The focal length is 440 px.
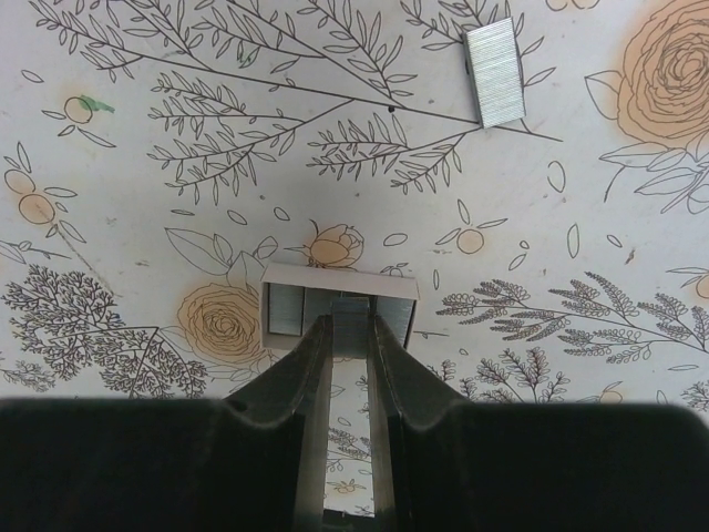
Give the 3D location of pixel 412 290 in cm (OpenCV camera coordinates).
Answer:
(2.0, 0.7, 14.8)

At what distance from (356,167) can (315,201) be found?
0.058ft

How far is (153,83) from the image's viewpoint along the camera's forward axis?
0.128 metres

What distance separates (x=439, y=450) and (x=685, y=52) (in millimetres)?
136

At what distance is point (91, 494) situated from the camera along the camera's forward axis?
3.0 cm

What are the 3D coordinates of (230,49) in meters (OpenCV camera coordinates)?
(-0.035, -0.063, 0.123)

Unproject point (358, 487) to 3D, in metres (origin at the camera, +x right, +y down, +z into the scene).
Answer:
(0.002, 0.110, 0.219)

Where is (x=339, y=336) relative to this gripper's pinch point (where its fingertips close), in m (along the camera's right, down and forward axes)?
(-0.004, 0.003, 0.001)

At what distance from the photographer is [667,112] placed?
0.125 meters

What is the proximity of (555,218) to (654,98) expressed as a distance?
43mm

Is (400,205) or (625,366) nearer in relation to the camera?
(400,205)

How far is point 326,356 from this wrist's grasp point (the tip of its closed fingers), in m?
0.042

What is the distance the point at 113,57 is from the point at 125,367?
0.404 feet

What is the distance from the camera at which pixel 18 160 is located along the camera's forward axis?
14.2 cm

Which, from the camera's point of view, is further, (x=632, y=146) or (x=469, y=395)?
(x=469, y=395)

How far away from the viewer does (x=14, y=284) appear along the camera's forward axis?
167 mm

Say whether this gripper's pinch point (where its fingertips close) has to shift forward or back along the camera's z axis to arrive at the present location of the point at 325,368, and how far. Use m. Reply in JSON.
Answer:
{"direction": "back", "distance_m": 0.048}

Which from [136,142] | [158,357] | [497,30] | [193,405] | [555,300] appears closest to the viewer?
[193,405]

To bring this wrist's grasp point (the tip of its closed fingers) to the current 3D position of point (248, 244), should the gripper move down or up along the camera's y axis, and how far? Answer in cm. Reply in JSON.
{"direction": "up", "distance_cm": 2.8}

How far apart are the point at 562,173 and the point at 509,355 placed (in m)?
0.074

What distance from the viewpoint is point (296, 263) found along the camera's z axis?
0.513 feet

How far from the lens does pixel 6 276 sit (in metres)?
0.165

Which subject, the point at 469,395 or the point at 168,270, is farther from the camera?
the point at 469,395

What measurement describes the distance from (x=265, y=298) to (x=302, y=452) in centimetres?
8.7

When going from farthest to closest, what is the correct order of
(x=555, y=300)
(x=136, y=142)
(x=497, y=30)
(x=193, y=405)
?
(x=555, y=300), (x=136, y=142), (x=497, y=30), (x=193, y=405)

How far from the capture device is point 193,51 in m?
0.123

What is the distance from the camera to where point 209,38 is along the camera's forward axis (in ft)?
0.398
